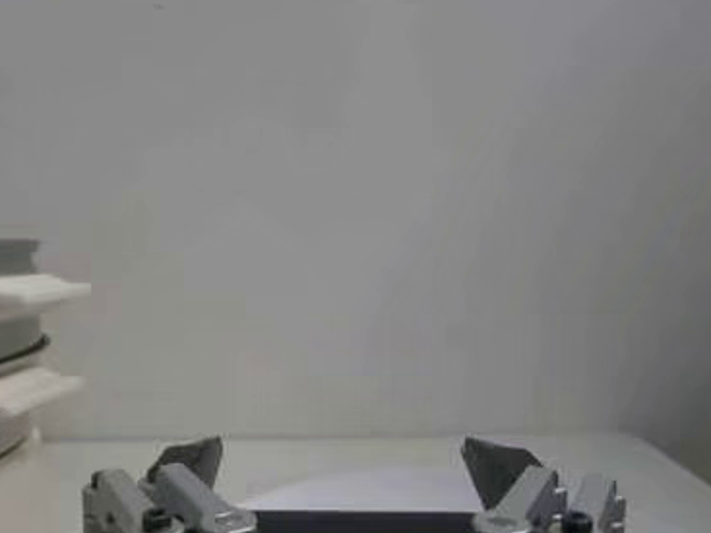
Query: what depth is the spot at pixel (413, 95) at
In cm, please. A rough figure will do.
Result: 68
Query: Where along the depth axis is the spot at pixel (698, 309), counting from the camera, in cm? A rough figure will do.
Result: 70
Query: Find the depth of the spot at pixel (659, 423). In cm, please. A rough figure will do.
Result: 71
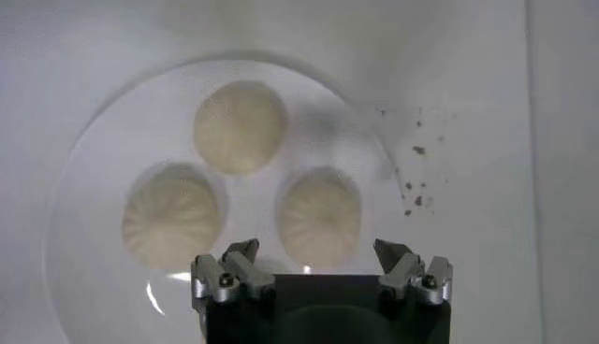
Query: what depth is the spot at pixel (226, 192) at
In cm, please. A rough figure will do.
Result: 30
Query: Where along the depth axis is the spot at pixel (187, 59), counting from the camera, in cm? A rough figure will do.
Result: 30
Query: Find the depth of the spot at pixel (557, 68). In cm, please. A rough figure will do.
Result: 36
